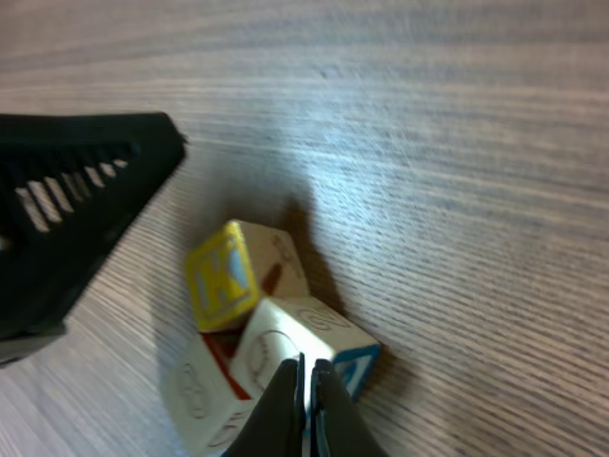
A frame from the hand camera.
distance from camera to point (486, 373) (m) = 0.115
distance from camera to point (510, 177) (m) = 0.118
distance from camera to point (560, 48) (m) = 0.115
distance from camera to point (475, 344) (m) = 0.118
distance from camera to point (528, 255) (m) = 0.113
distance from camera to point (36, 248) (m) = 0.113
